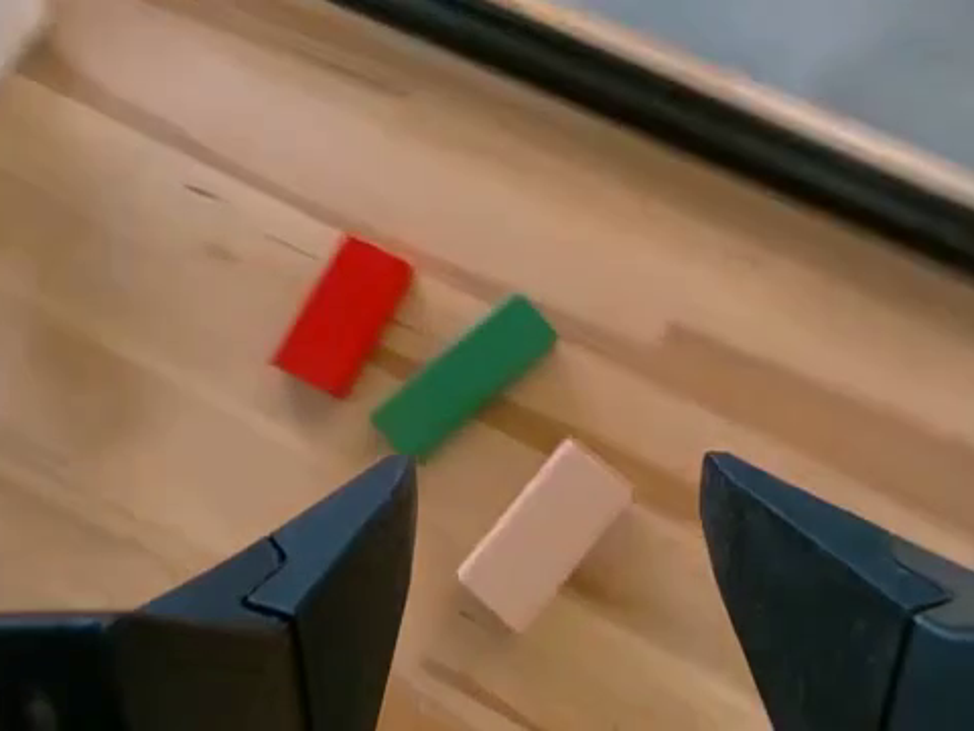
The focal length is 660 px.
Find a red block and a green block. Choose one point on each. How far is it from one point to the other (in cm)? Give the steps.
Red block: pixel (362, 285), depth ≈ 26.0 cm
Green block: pixel (439, 399), depth ≈ 25.1 cm
Offset in the image plane ≈ 5.5 cm
Depth offset = 26.0 - 25.1 = 0.9 cm
Total distance = √(offset in the image plane² + depth offset²) = √(5.5² + 0.9²) = 5.6 cm
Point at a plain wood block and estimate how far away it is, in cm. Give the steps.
Pixel: (520, 565)
Opposite edges: (486, 605), (604, 463)
Size in pixels = √((604 - 486)² + (605 - 463)²) = 185 px
True size ≈ 6.2 cm
Distance = focal length · true size / size in pixels = 660 · 6.2 / 185 = 22.1 cm
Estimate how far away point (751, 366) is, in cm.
26.2
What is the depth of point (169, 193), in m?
0.288
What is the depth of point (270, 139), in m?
0.292
